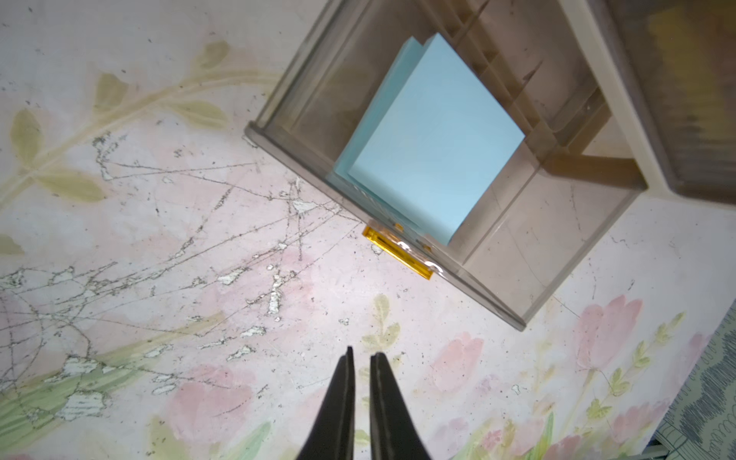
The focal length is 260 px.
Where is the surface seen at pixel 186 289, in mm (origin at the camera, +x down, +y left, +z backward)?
(41, 118, -173)

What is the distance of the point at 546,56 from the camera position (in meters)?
0.19

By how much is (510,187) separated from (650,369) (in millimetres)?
389

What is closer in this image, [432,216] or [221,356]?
[432,216]

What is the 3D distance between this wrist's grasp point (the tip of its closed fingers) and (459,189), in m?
0.11

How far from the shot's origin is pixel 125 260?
0.523 ft

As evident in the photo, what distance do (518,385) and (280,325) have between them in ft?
0.92

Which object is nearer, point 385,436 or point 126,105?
point 385,436

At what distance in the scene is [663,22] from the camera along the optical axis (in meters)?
0.09

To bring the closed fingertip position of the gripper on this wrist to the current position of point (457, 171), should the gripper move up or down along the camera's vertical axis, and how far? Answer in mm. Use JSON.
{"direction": "up", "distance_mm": 79}

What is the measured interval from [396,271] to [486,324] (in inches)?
4.68

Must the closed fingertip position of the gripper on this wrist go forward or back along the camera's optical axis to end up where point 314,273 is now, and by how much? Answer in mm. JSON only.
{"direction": "forward", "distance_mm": 98}

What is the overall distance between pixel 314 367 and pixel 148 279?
134mm

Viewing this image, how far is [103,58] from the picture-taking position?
13.2cm

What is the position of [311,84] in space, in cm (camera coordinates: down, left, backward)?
(-8.1, 3.2, -16.0)

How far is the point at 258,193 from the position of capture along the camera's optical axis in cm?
16.9

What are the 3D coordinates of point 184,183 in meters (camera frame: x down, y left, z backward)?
(-0.023, 0.108, -0.156)

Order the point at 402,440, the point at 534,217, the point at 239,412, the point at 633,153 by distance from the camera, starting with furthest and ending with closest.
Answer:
the point at 534,217, the point at 239,412, the point at 633,153, the point at 402,440

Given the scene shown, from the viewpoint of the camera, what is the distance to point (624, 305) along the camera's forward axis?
12.11 inches

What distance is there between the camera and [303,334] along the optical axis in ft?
0.67

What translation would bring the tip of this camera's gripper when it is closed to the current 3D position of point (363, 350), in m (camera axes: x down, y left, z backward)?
(0.053, -0.001, -0.129)

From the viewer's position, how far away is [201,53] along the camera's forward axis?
0.14 metres

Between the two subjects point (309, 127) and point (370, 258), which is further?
point (370, 258)

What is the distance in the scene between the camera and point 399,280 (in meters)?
0.21

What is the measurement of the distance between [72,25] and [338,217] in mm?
163

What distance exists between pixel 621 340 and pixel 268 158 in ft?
1.50

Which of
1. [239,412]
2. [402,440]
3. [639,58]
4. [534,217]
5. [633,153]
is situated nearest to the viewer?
[402,440]
